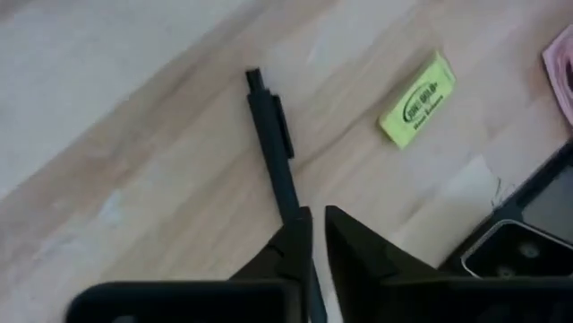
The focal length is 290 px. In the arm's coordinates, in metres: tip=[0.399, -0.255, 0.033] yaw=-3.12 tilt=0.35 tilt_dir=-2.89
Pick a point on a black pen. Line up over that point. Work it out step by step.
Black pen: pixel (272, 147)
Spot straight below the gripper: (291, 191)
Gap right in the picture ≈ -0.008 m
Gap up in the picture ≈ 0.021 m
Picture right, in the arm's axes = (cos(yaw), sin(yaw)) = (cos(-3.12), sin(-3.12)) = (-1.000, -0.022)
Picture up, in the arm's axes = (-sin(yaw), cos(yaw)) = (0.022, -1.000)
Move = gap right · picture right + gap up · picture up = -0.008 · (-1.000, -0.022) + 0.021 · (0.022, -1.000) = (0.008, -0.021) m
Goal = tip + move = (0.399, -0.255) + (0.008, -0.021) = (0.407, -0.276) m
Distance to move = √(0.008² + (-0.021)²) = 0.022 m
Lined up before the move (within 0.02 m)? 0.022 ≥ 0.02, so no
